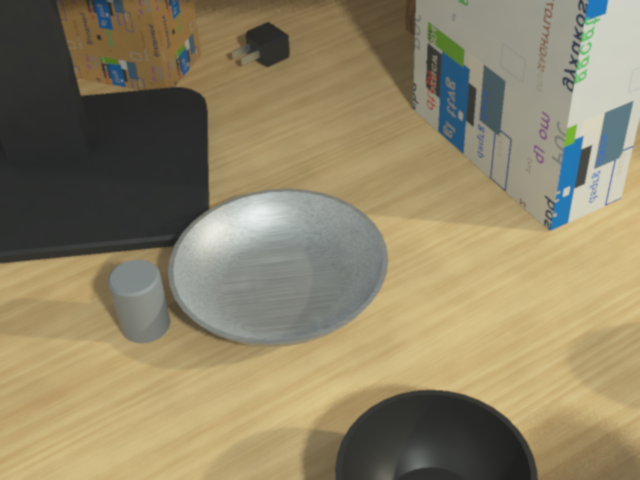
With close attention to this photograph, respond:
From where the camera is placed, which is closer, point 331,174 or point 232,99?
point 331,174

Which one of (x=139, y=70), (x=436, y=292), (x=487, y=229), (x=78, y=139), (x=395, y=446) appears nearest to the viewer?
(x=395, y=446)

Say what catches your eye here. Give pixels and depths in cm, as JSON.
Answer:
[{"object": "charger", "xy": [264, 45], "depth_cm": 73.9}, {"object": "cylinder", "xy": [139, 301], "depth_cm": 52.6}]

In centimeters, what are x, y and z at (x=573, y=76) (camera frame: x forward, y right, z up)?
(52.4, 13.9, 9.0)

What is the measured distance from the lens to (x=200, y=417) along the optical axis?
0.511 m

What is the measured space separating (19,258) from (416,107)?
0.977 feet

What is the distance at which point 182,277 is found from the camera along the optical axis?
0.560 meters

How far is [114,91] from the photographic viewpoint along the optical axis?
2.426 ft

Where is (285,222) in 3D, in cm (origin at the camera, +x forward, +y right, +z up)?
(60.3, -2.2, 1.1)

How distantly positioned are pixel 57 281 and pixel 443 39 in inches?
11.55

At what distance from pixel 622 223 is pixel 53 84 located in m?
0.377

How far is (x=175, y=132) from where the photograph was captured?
680 millimetres

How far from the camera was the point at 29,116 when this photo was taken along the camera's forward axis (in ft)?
2.087

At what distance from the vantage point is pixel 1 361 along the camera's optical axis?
21.48 inches

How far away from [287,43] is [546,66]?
265 millimetres

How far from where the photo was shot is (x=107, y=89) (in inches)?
29.21

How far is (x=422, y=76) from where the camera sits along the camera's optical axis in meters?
0.673

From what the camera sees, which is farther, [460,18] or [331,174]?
[331,174]
